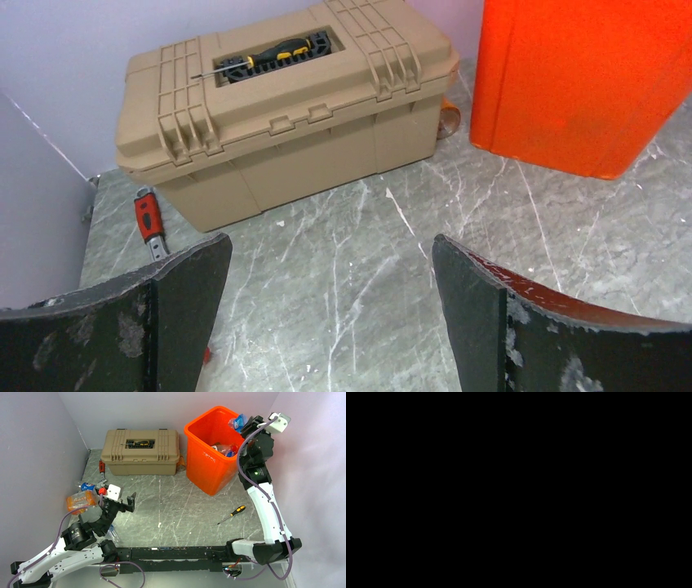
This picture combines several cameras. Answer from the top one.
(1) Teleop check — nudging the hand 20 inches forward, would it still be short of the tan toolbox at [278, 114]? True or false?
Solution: False.
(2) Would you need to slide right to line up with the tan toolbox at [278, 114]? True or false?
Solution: False.
